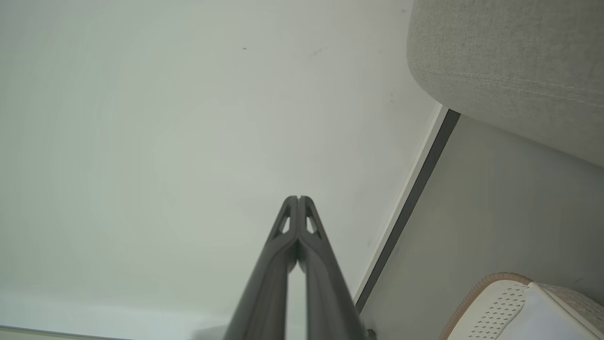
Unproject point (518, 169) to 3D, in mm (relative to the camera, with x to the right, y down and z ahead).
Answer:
(459, -39, 468)

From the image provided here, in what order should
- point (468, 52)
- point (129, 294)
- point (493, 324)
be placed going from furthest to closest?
point (129, 294)
point (493, 324)
point (468, 52)

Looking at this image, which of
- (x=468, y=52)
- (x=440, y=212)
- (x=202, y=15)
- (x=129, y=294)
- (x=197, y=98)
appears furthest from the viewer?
(x=129, y=294)

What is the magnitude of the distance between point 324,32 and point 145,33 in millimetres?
403

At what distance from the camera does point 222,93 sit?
572 millimetres

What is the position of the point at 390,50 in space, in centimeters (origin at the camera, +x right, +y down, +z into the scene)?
(21.7, -33.3, 55.0)

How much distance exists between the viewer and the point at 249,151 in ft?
2.136

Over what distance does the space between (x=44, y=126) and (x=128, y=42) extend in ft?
1.085

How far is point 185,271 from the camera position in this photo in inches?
33.81

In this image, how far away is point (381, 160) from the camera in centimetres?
69.2

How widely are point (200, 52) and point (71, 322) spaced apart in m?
1.277

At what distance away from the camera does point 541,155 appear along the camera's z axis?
1.400ft

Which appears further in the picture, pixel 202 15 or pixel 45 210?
pixel 45 210

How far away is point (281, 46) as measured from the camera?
0.530m

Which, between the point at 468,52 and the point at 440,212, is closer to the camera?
the point at 468,52

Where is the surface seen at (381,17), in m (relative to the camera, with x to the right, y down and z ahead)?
(0.183, -0.389, 0.515)

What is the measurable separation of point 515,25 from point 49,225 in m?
1.153

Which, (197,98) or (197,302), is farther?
(197,302)

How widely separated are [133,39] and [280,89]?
34.5 cm

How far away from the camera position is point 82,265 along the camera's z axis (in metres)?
0.800

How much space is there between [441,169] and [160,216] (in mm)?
887

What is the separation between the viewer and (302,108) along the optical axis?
1.975 feet

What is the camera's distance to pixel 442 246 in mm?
646
